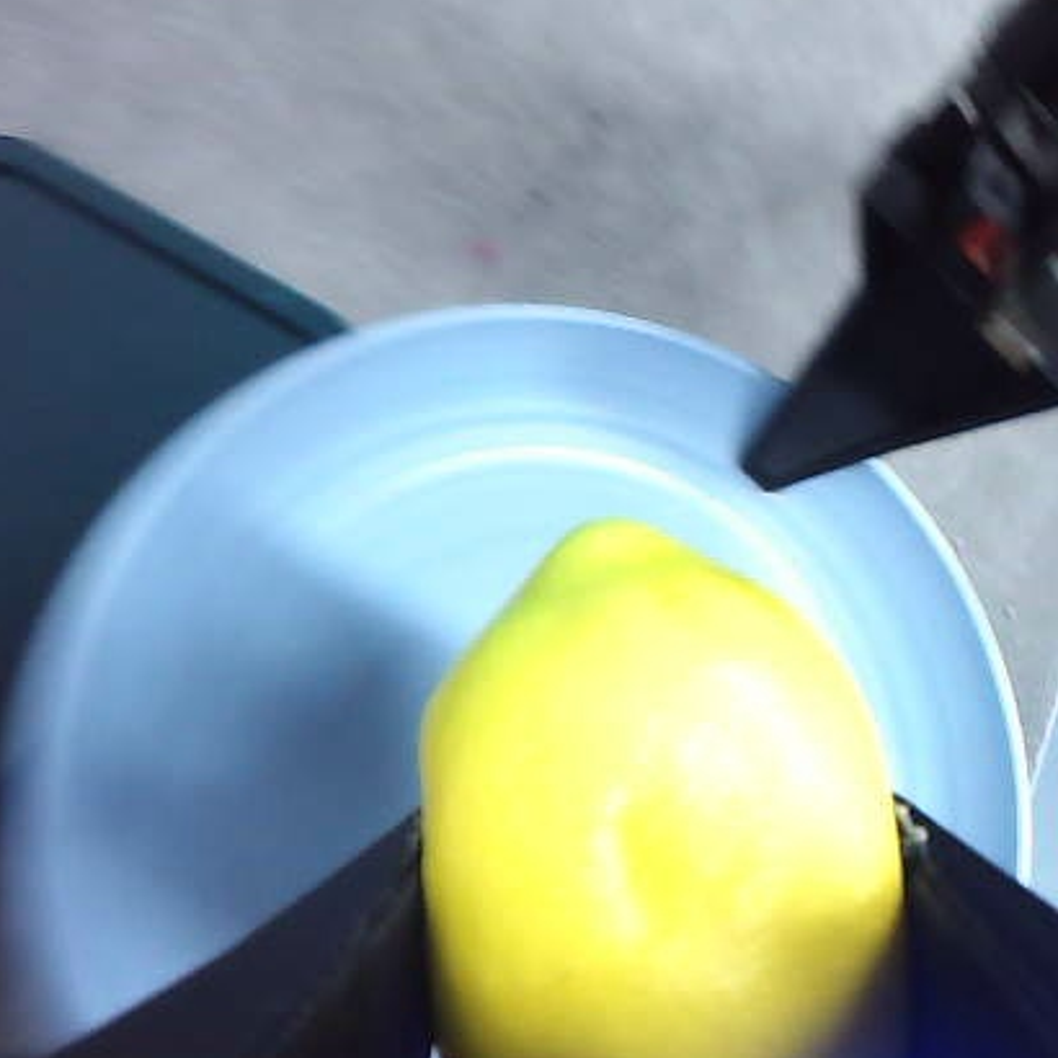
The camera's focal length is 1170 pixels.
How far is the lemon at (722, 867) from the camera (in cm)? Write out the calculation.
Actual size ≈ 4.8 cm
Opposite edges: (424, 883), (898, 858)
Apparent size = √((898 - 424)² + (883 - 858)²) = 475 px
Distance = focal length × actual size / apparent size = 1170 × 4.8 / 475 = 11.8 cm
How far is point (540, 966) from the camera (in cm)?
10.8
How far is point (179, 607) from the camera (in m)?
0.24
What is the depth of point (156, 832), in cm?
23.3
